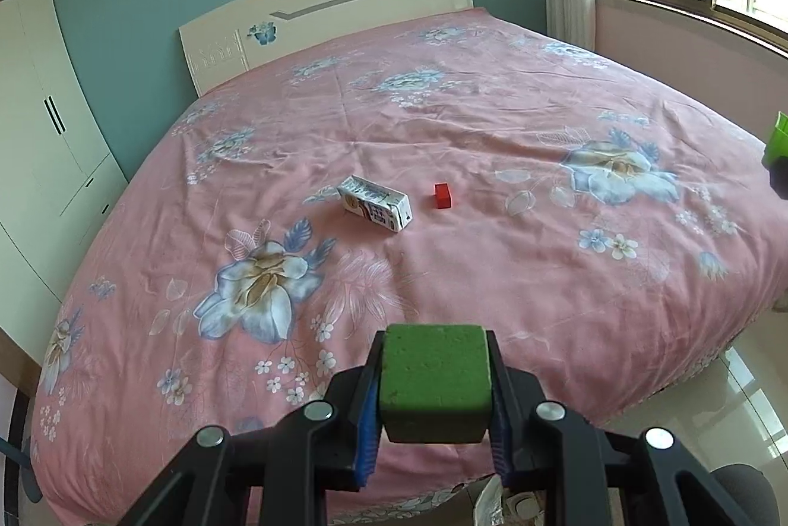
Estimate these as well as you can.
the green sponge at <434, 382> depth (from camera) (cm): 9
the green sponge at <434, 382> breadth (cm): 3
